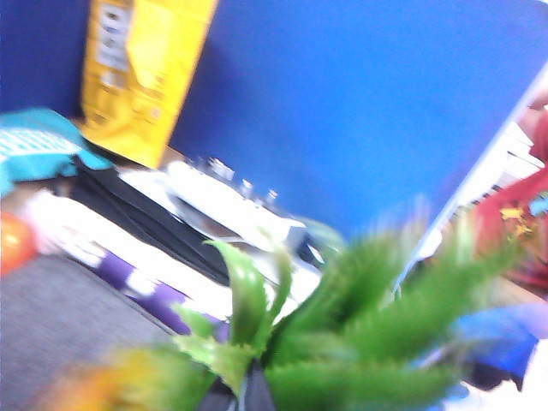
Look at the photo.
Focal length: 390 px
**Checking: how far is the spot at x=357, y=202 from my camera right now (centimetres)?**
Close to 62.6cm.

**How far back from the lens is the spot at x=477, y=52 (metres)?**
I'd say 0.505m.

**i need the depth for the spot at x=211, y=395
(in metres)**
It's 0.080m away.

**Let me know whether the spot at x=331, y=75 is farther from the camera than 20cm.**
Yep.

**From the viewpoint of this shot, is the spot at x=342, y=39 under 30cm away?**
Nope.

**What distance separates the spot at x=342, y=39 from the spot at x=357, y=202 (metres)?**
Roughly 0.244m.

